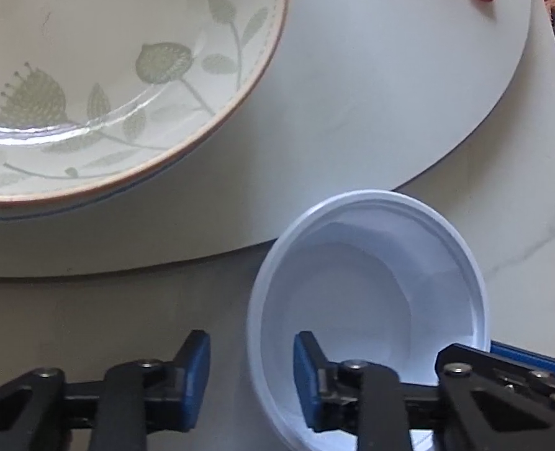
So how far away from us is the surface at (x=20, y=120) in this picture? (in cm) 14.6 centimetres
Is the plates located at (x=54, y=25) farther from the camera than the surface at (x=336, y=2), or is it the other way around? The surface at (x=336, y=2)
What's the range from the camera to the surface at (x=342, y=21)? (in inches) 9.4 inches
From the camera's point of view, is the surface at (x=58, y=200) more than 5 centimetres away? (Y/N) Y
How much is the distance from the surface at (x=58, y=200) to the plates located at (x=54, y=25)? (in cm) 8.8 centimetres
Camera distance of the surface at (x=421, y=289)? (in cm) 22.3 centimetres
